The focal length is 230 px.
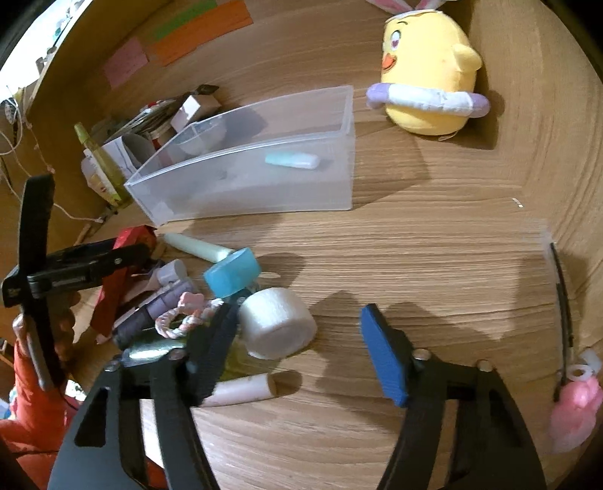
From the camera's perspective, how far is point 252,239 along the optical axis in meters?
0.20

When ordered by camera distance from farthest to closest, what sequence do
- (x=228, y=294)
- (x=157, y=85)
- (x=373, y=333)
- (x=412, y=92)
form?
1. (x=157, y=85)
2. (x=412, y=92)
3. (x=228, y=294)
4. (x=373, y=333)

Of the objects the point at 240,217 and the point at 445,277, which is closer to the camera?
the point at 445,277

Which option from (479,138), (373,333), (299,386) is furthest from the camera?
(479,138)

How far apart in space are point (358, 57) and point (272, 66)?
147 mm

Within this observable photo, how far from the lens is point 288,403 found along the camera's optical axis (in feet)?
0.36

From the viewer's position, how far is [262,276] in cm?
17.5

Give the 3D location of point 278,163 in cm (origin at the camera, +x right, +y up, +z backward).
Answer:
(-1.5, 6.7, -16.9)

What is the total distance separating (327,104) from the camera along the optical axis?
0.835ft

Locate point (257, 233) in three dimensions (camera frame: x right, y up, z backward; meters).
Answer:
(-0.036, 0.016, -0.208)

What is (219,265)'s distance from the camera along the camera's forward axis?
14.8 centimetres

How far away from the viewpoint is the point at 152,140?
33.8cm

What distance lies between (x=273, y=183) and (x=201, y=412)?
18.2cm

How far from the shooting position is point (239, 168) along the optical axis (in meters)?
0.18

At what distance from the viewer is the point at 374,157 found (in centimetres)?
24.0

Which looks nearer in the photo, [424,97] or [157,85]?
[424,97]

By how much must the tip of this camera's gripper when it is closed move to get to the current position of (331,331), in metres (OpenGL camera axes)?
(0.019, -0.012, -0.004)

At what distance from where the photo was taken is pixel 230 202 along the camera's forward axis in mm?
220

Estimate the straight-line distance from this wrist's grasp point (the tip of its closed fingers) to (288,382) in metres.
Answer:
0.04

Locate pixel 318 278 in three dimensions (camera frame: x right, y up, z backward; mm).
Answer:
(15, -20, -160)

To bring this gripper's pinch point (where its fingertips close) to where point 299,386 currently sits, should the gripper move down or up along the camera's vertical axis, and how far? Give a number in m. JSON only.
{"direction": "down", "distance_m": 0.040}

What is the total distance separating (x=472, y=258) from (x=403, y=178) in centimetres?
10.8

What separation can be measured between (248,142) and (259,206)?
165 mm

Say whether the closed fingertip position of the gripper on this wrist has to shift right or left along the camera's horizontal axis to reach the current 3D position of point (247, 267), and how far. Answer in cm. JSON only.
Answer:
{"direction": "left", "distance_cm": 3.4}

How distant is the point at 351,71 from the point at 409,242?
12.59 inches

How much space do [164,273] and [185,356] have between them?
0.453ft
